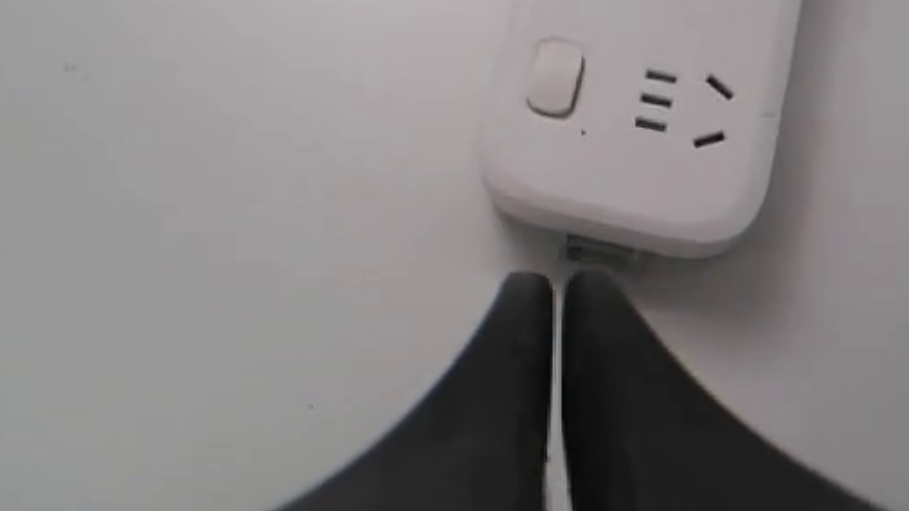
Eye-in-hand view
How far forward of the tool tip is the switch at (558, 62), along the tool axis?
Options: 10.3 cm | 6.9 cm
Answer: 10.3 cm
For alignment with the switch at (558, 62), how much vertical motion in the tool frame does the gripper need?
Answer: up by 1.4 cm
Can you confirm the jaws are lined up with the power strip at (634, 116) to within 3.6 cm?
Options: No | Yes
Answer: Yes
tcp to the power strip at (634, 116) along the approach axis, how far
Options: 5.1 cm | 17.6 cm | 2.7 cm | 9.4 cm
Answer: 9.4 cm
